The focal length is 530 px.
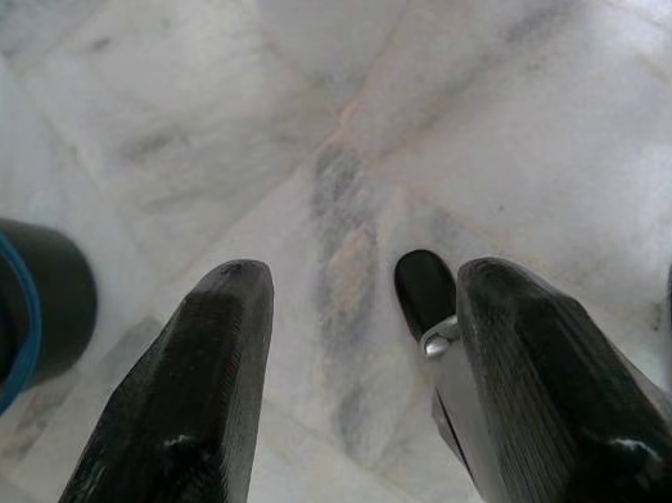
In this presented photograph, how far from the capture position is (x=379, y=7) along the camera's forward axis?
649 millimetres

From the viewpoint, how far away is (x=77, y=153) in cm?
72.3

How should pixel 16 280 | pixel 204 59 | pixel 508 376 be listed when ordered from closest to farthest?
pixel 508 376 < pixel 16 280 < pixel 204 59

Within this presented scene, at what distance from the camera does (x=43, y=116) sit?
0.735 metres

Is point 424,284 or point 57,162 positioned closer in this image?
point 424,284

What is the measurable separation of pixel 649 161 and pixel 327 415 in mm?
487

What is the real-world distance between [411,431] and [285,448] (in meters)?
0.160

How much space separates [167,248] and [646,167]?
0.598 m

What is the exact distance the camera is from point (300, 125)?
664 mm

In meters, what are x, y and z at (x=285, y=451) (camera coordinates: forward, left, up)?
(0.663, 0.063, -0.254)

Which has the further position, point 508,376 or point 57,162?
point 57,162

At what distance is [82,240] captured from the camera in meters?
0.720

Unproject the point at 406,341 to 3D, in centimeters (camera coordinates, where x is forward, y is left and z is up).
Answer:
(63.8, -8.6, -11.1)

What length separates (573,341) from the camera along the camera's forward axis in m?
0.067

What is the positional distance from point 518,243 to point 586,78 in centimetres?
21.0

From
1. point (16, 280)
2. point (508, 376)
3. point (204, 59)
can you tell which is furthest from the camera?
point (204, 59)

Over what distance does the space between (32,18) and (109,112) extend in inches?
7.68

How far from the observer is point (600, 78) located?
0.609 m

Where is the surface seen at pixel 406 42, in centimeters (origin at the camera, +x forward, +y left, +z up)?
(64.2, -8.8, 25.8)

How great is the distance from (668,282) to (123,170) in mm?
694

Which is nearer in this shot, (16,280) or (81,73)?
(16,280)

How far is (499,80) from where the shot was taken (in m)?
0.625

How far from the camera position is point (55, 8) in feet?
2.408
